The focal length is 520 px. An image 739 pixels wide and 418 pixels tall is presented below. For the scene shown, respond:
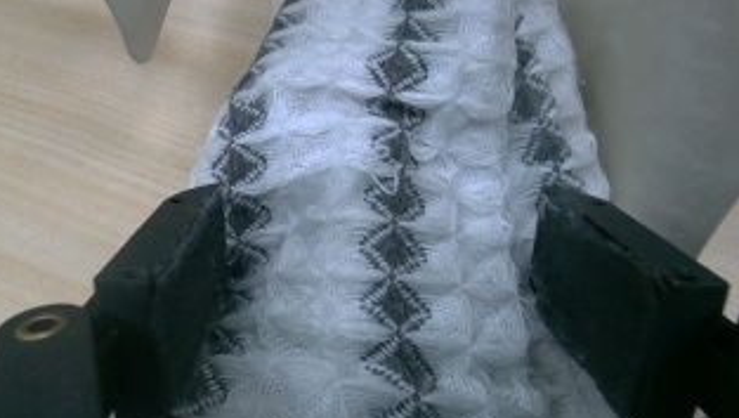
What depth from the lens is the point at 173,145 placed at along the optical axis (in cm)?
13.8

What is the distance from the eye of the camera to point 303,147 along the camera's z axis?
0.319 feet

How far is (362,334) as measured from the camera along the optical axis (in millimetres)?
86

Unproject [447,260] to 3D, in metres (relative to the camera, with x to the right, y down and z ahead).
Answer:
(0.014, 0.009, 0.093)

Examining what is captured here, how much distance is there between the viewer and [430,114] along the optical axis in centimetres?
10.0

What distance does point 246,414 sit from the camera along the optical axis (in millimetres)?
83

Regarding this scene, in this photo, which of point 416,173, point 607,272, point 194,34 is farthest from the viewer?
point 194,34

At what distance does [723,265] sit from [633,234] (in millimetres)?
61

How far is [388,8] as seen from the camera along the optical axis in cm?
11.3

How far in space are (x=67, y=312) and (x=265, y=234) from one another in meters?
0.04

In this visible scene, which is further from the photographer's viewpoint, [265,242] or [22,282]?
[22,282]

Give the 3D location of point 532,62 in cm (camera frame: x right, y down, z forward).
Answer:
(3.6, -3.3, 11.5)

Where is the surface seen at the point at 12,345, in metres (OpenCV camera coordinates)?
(-0.040, 0.015, 0.055)

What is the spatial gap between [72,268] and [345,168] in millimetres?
76

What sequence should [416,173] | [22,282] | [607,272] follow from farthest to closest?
[22,282]
[416,173]
[607,272]

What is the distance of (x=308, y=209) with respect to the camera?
9.5 cm

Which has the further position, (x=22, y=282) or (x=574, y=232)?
(x=22, y=282)

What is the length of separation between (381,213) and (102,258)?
0.07 meters

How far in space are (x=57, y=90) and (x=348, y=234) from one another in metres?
0.11

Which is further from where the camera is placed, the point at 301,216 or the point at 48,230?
the point at 48,230

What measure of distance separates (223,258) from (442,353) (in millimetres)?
41

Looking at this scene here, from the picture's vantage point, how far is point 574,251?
8.5cm

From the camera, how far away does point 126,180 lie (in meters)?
0.13
